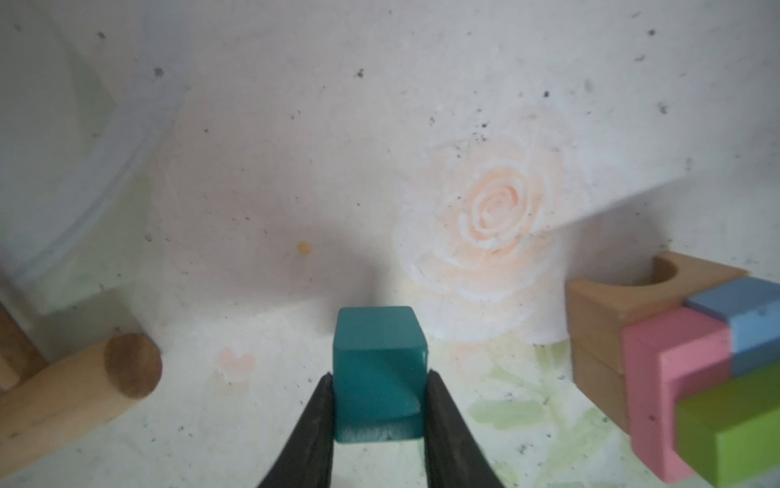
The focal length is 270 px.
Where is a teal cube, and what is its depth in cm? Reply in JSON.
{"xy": [380, 346], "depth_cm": 8.3}
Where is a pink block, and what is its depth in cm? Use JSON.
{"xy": [678, 344], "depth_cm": 9.6}
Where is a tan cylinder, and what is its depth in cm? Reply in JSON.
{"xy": [98, 382], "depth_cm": 9.4}
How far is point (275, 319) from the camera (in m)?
0.12
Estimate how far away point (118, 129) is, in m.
0.10
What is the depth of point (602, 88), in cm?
11.9
